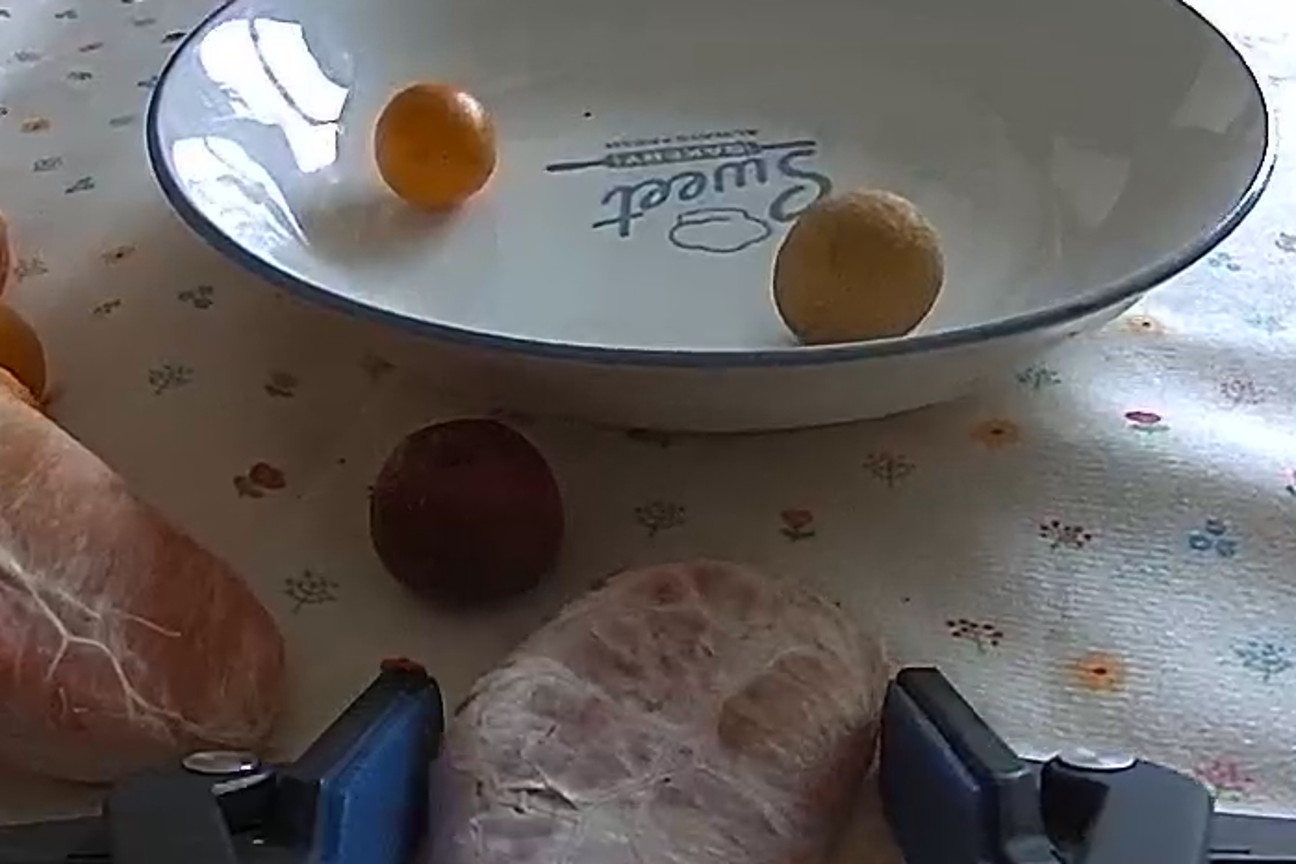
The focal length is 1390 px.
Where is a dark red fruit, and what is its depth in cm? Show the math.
Location: (468, 514)
Opposite edges: (369, 512), (562, 512)
Span in pixels = 562 - 369 = 193 px
Real span ≈ 2.7 cm
Distance = focal length × real span / span in pixels = 1390 × 2.7 / 193 = 19.4 cm
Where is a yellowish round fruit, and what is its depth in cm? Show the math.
Location: (859, 271)
Opposite edges: (774, 272), (942, 260)
Span in pixels = √((942 - 774)² + (272 - 260)²) = 168 px
Real span ≈ 2.7 cm
Distance = focal length × real span / span in pixels = 1390 × 2.7 / 168 = 22.3 cm
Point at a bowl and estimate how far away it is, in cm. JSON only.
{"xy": [685, 62], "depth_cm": 31.2}
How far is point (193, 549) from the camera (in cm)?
17.0
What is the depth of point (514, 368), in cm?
17.7
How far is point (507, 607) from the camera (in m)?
0.186
